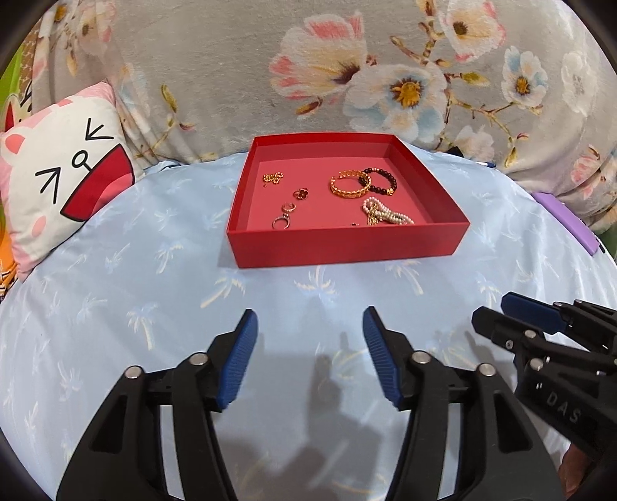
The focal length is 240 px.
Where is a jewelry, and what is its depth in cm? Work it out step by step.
Position in the image: (343, 174)
Endpoints: (329, 184), (370, 184)
Size in the image = 370 - 329 = 41 px
True size: about 5.9 cm
Distance from the camera = focal length * true size / size in the image = 240 * 5.9 / 41 = 34.5 cm
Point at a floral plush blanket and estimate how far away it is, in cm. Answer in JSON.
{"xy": [183, 75], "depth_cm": 31.7}
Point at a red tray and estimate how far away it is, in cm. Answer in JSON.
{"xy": [320, 235], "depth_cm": 20.3}
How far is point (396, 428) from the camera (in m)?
0.111
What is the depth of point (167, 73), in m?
0.306
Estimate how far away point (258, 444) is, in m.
0.106
